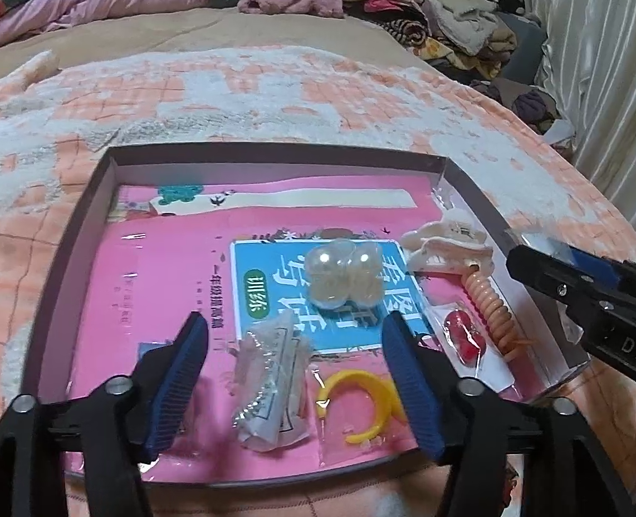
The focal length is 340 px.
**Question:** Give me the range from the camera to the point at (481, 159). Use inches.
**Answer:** 16 in

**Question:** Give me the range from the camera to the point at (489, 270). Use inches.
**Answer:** 9 in

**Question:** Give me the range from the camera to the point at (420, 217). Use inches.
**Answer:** 11 in

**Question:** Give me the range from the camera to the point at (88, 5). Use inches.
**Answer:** 30 in

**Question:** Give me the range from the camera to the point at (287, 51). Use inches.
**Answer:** 23 in

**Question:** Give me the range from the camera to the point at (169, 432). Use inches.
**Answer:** 3 in

